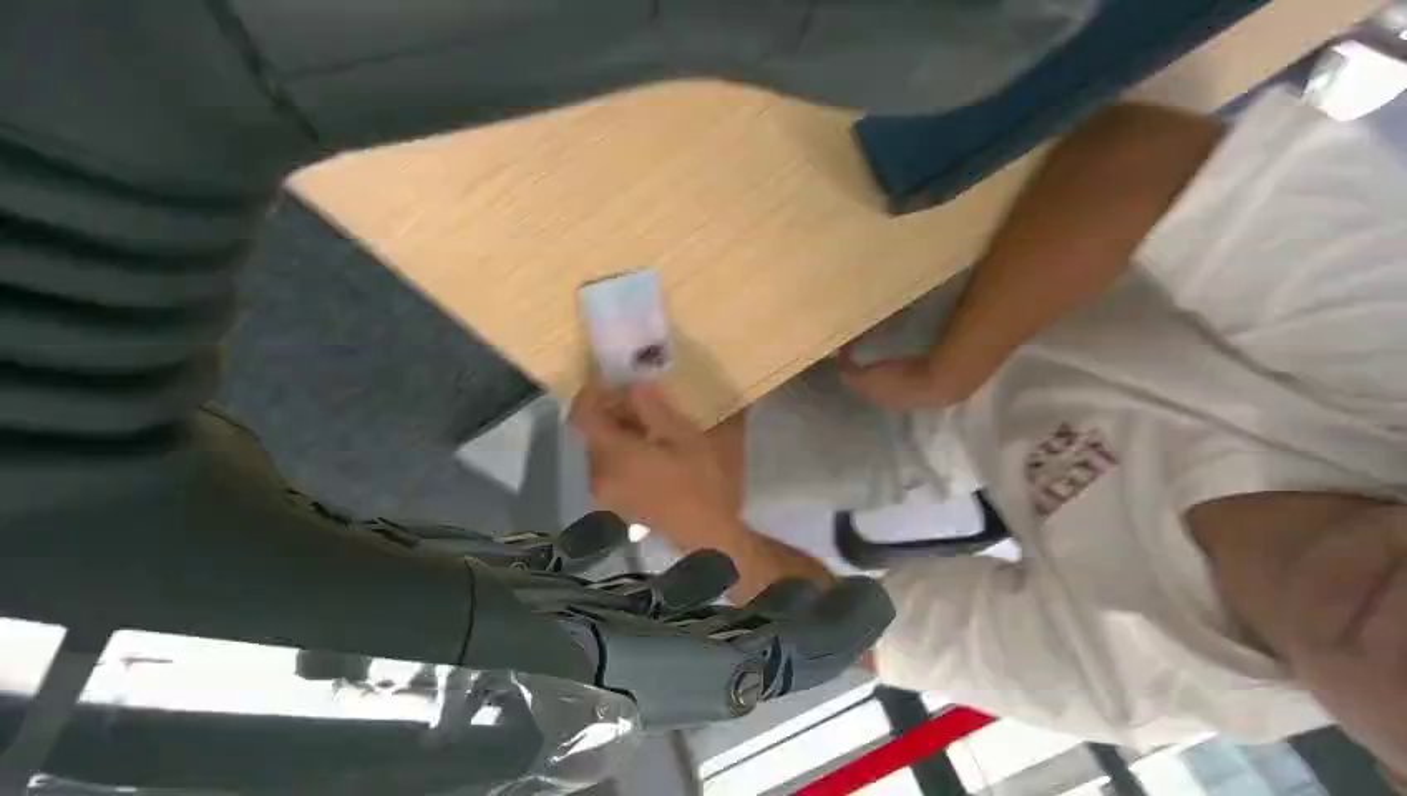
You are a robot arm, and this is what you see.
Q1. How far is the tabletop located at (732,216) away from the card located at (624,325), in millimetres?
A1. 109 millimetres

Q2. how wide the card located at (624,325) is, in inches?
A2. 2.3 inches

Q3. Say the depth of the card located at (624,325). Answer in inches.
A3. 20.3 inches

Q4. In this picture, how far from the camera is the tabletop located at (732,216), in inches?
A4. 18.9 inches

